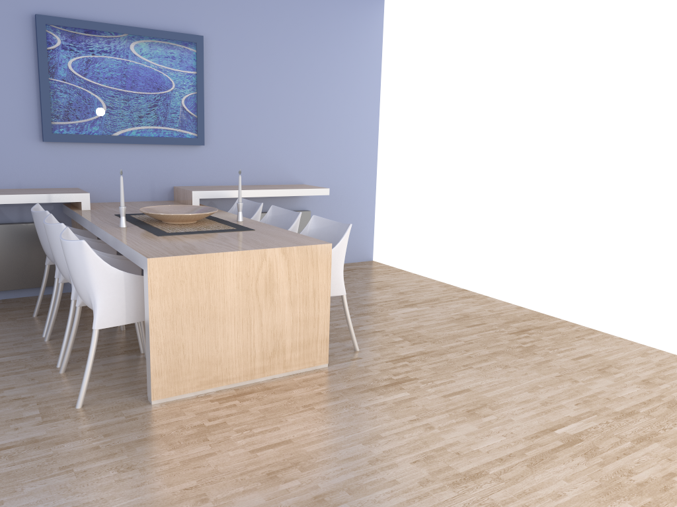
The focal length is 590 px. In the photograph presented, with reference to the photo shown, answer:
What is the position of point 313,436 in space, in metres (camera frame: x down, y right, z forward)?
(0.80, -0.11, 2.56)

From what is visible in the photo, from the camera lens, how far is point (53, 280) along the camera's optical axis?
4569 mm

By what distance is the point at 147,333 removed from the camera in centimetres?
277

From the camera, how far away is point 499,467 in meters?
2.36

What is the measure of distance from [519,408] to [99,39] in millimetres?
3940

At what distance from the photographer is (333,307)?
4.55 m

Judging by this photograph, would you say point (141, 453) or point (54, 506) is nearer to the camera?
point (54, 506)

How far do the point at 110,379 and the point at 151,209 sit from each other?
4.07 feet

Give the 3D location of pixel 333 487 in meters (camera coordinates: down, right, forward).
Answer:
(0.88, -0.02, 2.19)

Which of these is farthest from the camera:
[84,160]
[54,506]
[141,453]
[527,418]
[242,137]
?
[242,137]

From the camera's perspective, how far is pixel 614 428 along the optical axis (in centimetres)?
273

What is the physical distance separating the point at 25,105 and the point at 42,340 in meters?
1.85

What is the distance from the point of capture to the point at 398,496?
215 cm

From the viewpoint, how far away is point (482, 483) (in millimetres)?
2249

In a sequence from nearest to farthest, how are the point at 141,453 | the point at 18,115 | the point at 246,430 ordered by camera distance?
the point at 141,453 → the point at 246,430 → the point at 18,115

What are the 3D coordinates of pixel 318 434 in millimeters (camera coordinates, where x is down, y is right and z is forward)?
(798, -89, 2579)

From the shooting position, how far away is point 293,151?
562cm

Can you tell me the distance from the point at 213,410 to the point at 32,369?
3.77ft

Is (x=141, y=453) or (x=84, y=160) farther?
(x=84, y=160)

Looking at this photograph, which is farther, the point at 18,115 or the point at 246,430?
the point at 18,115

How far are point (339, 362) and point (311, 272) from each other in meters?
0.61

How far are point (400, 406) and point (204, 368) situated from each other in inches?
39.1

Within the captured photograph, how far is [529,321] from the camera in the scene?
436 centimetres
